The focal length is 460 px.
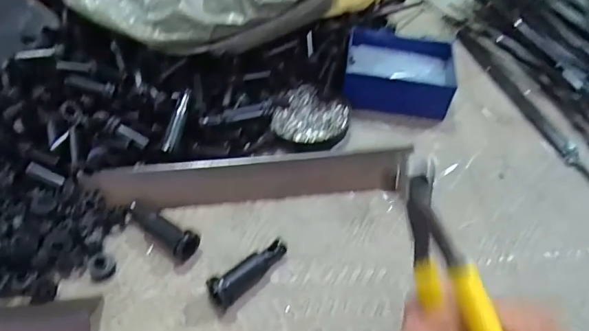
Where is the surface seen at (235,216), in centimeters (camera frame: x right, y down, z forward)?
(-4.9, 4.3, 38.3)

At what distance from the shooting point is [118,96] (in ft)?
1.34

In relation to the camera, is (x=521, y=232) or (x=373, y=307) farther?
(x=521, y=232)

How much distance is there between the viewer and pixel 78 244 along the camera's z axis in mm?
340

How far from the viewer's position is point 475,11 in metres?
0.63

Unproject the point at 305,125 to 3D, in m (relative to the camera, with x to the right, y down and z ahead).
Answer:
(0.010, -0.039, 0.451)

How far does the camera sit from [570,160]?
445 millimetres

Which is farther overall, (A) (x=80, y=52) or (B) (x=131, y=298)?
(A) (x=80, y=52)

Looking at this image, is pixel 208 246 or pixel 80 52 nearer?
pixel 208 246

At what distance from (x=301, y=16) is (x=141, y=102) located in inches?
6.82

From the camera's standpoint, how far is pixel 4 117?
394 mm

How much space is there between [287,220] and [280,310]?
78 millimetres

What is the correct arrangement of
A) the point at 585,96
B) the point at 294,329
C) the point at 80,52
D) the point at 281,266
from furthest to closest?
the point at 585,96, the point at 80,52, the point at 281,266, the point at 294,329

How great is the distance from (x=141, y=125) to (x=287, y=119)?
0.451 feet

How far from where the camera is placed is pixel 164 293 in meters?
0.33

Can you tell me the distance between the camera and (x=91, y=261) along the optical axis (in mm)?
343

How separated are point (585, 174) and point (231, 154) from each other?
33.5 centimetres

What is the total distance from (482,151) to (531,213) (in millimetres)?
75

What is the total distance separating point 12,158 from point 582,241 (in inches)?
18.75

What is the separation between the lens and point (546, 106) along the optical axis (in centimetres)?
49.9

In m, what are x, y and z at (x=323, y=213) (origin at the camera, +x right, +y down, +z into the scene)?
(0.024, 0.040, 0.389)

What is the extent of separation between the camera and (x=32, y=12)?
0.46 meters

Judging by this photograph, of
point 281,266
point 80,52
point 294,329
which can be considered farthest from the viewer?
point 80,52
